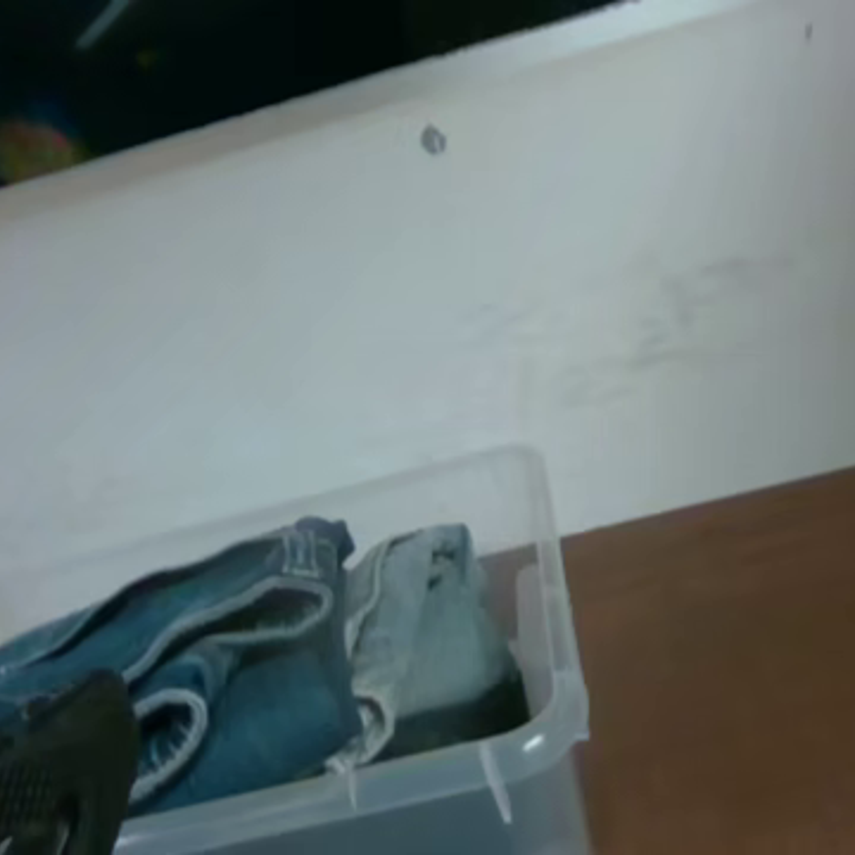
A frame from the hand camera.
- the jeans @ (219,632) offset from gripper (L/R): Left: 10.8 cm.
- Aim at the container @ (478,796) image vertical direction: Down.
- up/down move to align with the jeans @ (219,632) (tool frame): Down: 12.3 cm.
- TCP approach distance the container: 9.8 cm.
